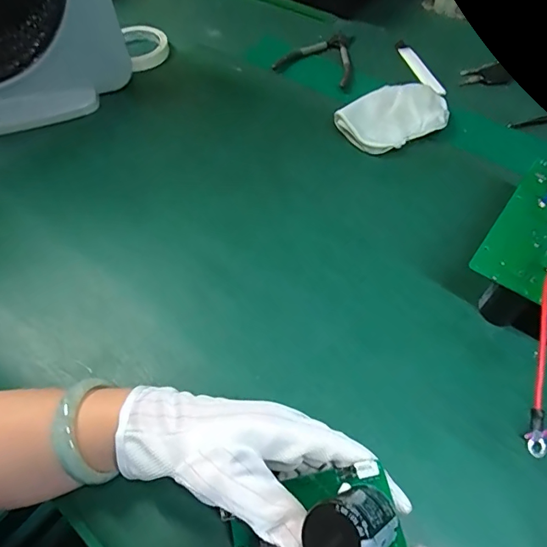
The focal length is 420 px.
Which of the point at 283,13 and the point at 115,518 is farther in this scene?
the point at 283,13

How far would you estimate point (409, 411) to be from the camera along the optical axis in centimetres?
34.5

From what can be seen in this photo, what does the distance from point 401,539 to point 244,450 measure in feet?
0.320

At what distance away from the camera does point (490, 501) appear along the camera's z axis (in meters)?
0.304

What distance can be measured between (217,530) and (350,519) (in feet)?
0.405

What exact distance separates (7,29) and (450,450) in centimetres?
67.3

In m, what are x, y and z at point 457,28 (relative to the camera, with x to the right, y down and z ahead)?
(0.288, -0.382, 0.662)

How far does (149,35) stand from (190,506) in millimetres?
646

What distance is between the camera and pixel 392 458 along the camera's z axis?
327 mm

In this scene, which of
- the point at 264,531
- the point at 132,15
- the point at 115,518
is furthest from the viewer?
the point at 132,15

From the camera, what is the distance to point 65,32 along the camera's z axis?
19.38 inches

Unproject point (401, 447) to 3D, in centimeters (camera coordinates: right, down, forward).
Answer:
(10.0, 13.5, 33.1)

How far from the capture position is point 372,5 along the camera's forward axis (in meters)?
0.726

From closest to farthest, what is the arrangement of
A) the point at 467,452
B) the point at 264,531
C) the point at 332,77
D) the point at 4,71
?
1. the point at 264,531
2. the point at 467,452
3. the point at 4,71
4. the point at 332,77

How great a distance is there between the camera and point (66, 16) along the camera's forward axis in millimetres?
480

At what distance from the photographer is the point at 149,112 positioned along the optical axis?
0.580m

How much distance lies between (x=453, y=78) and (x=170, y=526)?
2.037ft

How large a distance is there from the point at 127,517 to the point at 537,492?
0.288 m

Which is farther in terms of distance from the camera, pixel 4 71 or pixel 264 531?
pixel 4 71

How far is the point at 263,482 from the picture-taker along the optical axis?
0.807 ft

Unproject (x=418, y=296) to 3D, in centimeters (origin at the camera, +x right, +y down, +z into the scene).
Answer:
(13.6, 2.1, 39.9)

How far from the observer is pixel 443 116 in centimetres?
50.6

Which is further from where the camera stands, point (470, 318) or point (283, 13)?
point (283, 13)
